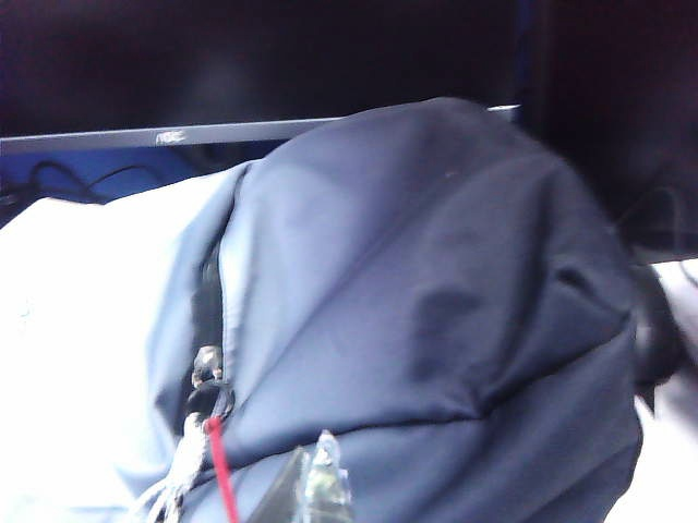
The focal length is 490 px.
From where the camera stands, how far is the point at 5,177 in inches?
22.29

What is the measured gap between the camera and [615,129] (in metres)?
0.414

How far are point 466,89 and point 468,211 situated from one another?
9.03 inches

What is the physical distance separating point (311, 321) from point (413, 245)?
60mm

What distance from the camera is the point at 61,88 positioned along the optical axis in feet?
1.494

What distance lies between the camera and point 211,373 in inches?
8.76

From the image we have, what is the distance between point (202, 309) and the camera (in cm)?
24.2

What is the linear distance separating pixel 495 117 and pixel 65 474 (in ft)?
0.931

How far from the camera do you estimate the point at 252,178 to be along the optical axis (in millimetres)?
330

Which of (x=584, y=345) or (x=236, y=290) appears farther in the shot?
(x=236, y=290)

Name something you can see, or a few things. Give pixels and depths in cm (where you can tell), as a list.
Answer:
- backpack (436, 328): 20.2 cm
- red cord (220, 470)
- monitor (274, 65): 42.1 cm

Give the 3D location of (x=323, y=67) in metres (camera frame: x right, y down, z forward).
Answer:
(-0.027, -0.162, 0.418)

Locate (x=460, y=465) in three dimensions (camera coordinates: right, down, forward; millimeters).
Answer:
(38, 73, 177)

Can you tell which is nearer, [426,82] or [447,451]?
[447,451]

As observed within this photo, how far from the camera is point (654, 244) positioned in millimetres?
439

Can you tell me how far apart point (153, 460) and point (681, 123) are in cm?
44.2

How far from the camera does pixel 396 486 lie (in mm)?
178

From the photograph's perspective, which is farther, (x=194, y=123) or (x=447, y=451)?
(x=194, y=123)
